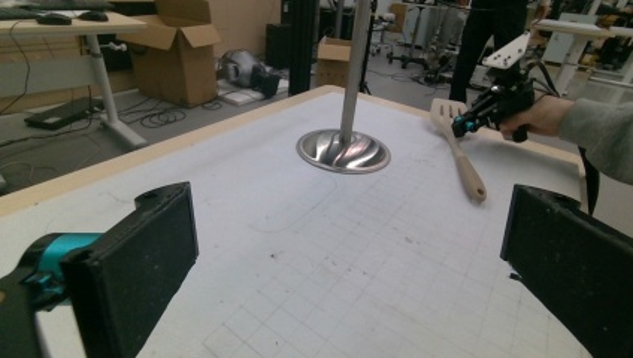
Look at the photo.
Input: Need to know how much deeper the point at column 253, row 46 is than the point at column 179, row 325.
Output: 2927mm
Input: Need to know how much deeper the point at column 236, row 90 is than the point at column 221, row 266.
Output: 2256mm
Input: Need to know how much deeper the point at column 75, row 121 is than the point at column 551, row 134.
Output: 1372mm
